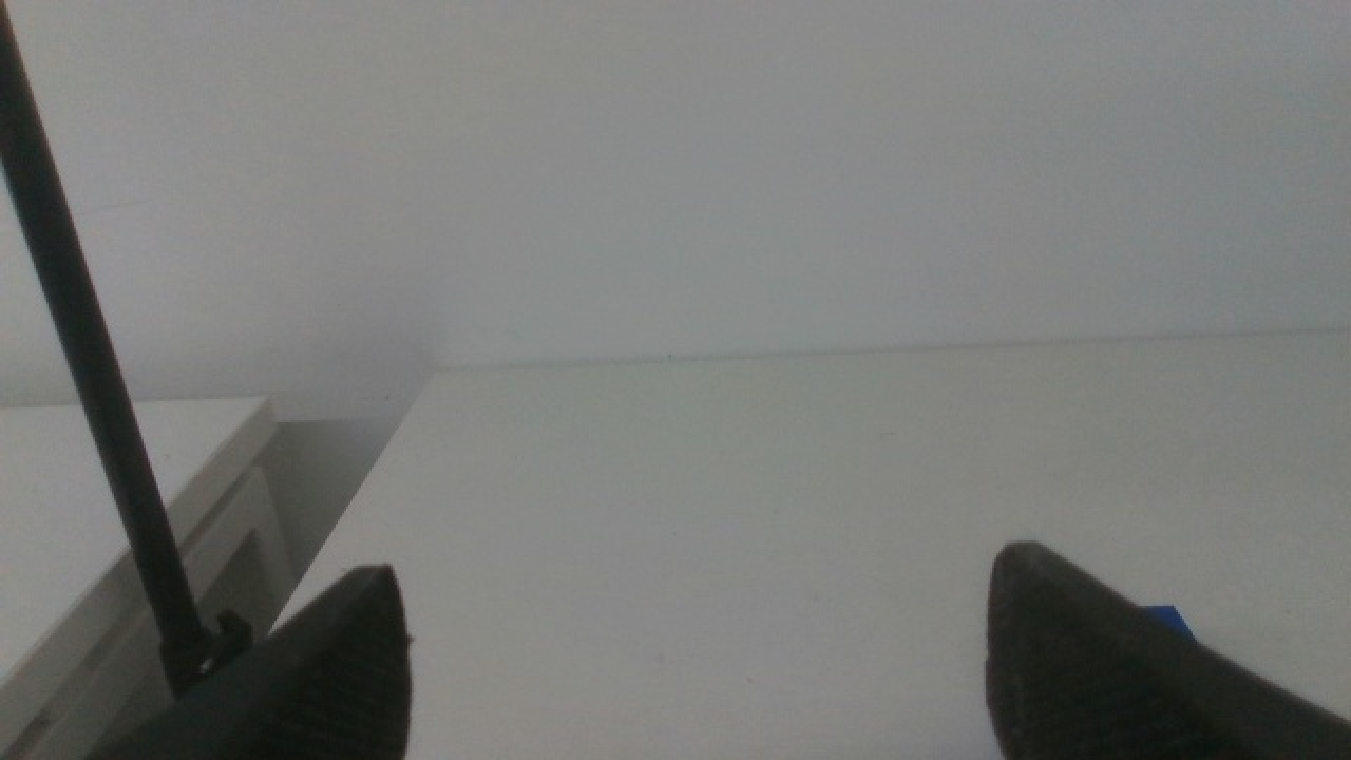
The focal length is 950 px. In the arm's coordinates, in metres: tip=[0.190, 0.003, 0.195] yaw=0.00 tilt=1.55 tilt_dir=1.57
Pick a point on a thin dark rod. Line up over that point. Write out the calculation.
Thin dark rod: at (96, 381)
Going straight down, the gripper lands: below the picture
Offset right in the picture ≈ -0.264 m
Offset up in the picture ≈ 0.299 m
Picture right, in the arm's axes = (cos(yaw), sin(yaw)) = (cos(0.00), sin(0.00)) = (1.000, 0.000)
Picture up, in the arm's axes = (-sin(yaw), cos(yaw)) = (0.000, 1.000)
Move = offset right × picture right + offset up × picture up = -0.264 × (1.000, 0.000) + 0.299 × (0.000, 1.000) = (-0.264, 0.299) m
Target = tip + move = (0.190, 0.003) + (-0.264, 0.299) = (-0.074, 0.302) m
Length of the move = √((-0.264)² + 0.299²) = 0.399 m
Already lined up (within 0.02 m)? 0.399 ≥ 0.02, so no
